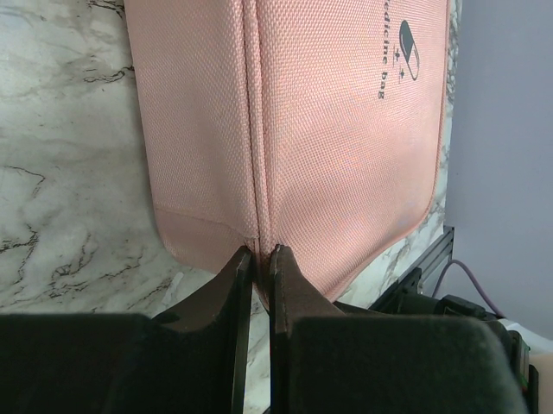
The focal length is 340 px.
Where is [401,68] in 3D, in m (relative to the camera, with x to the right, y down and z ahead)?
(0.069, -0.081, 0.190)

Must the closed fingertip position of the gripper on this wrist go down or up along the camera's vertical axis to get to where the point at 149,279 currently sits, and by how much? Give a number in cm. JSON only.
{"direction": "down", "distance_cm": 2.3}

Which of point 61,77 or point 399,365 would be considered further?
point 61,77

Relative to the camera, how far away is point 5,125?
0.468ft

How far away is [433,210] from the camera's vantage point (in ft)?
2.132

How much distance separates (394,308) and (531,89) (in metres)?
0.464

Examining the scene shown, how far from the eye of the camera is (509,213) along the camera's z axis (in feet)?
2.219

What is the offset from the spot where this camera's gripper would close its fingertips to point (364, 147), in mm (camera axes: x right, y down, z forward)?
(51, -51, 26)

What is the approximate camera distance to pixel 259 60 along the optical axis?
12.0 cm

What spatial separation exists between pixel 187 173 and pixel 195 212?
0.020m

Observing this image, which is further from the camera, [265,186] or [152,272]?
[152,272]

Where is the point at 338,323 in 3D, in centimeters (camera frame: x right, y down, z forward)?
(0.6, 1.1, 3.3)

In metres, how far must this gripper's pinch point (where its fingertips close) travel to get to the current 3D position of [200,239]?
0.042

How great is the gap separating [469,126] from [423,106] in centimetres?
54.0

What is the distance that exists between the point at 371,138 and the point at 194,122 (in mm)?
92

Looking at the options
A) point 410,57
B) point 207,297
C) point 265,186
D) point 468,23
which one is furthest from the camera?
point 468,23

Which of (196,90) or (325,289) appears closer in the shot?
(196,90)

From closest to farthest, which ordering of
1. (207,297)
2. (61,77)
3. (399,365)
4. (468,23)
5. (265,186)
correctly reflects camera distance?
(399,365) < (207,297) < (265,186) < (61,77) < (468,23)

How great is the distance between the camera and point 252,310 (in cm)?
28.5

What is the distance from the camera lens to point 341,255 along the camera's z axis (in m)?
0.182

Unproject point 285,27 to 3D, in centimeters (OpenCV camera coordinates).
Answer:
(0.2, -6.6, 12.1)

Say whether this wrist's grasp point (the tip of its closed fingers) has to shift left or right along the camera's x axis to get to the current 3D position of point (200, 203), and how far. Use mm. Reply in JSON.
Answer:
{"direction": "left", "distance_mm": 31}

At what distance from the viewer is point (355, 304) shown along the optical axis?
1.442 ft

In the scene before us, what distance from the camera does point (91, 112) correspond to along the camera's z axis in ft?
0.548

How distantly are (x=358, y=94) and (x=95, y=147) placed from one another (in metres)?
0.134

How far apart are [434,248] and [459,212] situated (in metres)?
0.120

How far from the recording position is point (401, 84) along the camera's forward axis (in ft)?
0.633
